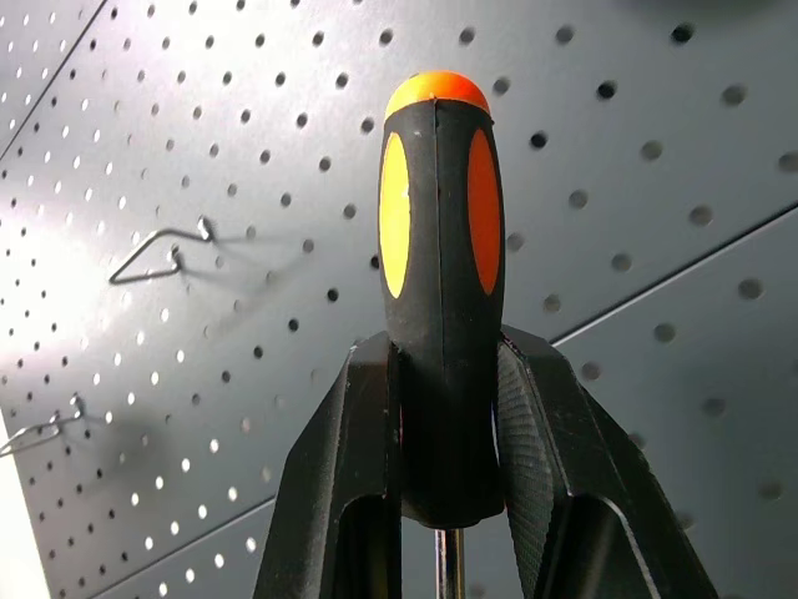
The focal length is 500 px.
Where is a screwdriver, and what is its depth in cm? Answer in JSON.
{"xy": [442, 205], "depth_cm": 8.4}
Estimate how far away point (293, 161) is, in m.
0.213
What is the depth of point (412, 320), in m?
0.085
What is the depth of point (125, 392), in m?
0.273
